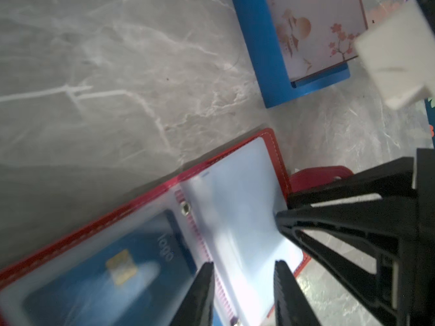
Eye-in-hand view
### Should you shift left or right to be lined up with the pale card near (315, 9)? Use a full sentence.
Relative to my fingers, the pale card near (315, 9) is on my right.

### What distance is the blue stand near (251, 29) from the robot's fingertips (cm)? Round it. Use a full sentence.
Measured from the fingertips, the blue stand near (251, 29) is 14 cm away.

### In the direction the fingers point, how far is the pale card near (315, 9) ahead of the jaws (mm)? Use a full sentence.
The remaining forward travel before the fingers are even with the pale card near (315, 9) is 105 mm.

